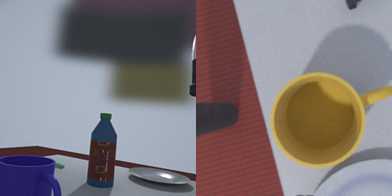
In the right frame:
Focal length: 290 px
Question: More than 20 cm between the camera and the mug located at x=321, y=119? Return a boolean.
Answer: True

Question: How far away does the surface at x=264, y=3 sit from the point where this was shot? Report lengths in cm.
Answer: Around 32.9 cm

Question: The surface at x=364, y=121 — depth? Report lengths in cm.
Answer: Around 24.0 cm

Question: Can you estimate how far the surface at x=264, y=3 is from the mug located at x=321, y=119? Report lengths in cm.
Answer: Around 14.4 cm

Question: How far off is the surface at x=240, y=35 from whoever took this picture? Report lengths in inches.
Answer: Around 41.5 in

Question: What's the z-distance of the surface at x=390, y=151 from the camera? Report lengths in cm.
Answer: Around 31.3 cm

